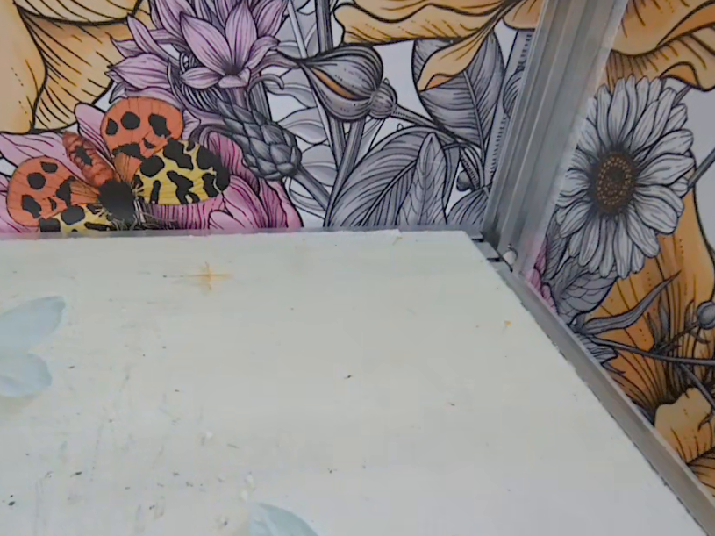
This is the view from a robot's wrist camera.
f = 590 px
> Does the camera see the surface at (611, 162) from a shorter distance than the surface at (698, 510)? Answer yes or no.
No.
> depth check: the surface at (467, 75) beyond the surface at (144, 434)? Answer yes or no.
Yes.
> How distant is the surface at (698, 510) from the surface at (400, 60)? I need it in centimetres. Round it. Spell it out.
Thirty-three centimetres.
> Quick sanity check: the surface at (67, 31) more than 60 centimetres out from the camera? Answer yes or no.
No.
> What's the distance to the surface at (400, 60) from the camera position? I need it in centimetres. Round it. Spell it out.
Forty-five centimetres.
> Estimate depth: the surface at (88, 153). I need it in centimetres. Round it. Spell it out.
Forty-two centimetres.
